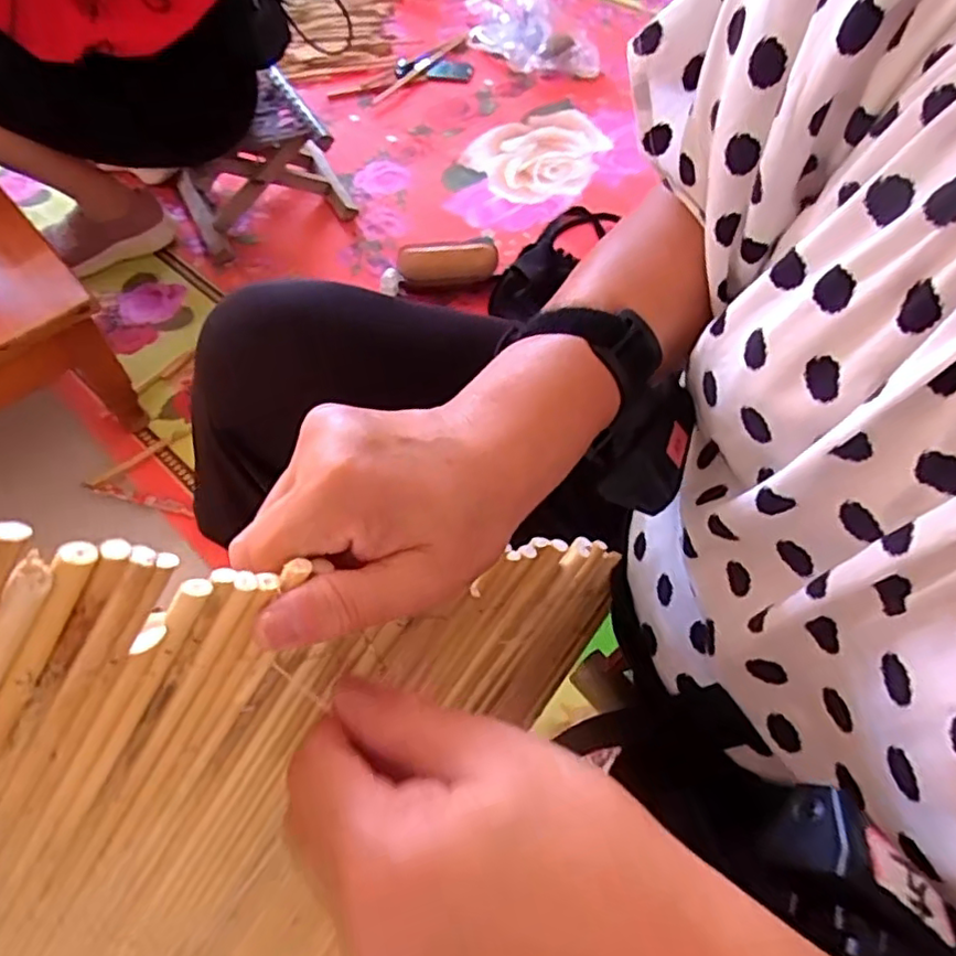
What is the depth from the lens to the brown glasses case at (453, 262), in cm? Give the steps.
Edge pixels: (395, 269), (498, 257)
True size parallel to the image plane ≈ 15.9 cm
Size in the image = √((498 − 395)² + (269 − 257)²) = 104 px
Focal length ≈ 670 px
Distance = focal length × true size ÷ size in the image = 670 × 15.9 ÷ 104 = 102.4 cm
